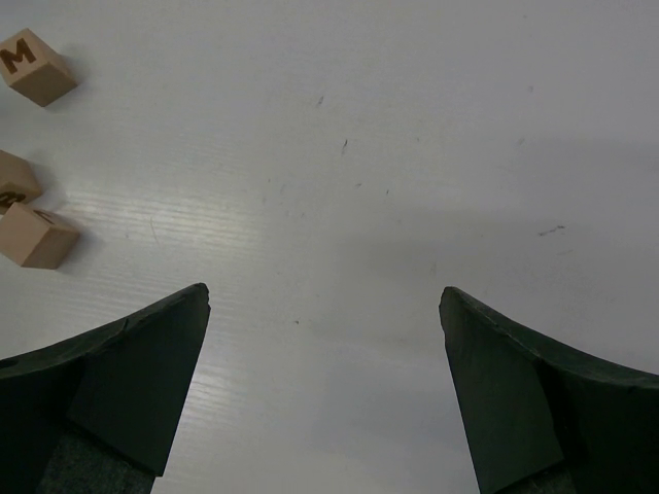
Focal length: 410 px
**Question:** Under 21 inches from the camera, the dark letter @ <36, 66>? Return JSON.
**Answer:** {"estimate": true}

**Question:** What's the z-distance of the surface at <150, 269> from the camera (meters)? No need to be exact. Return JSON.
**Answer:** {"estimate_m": 0.27}

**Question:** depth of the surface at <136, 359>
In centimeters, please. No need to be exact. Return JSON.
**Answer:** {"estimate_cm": 10}

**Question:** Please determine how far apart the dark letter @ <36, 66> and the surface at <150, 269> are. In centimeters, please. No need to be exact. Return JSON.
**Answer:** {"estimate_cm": 15}

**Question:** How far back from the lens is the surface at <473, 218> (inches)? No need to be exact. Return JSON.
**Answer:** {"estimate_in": 11}

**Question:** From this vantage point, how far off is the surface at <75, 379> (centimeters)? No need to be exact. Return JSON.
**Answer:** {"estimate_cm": 8}

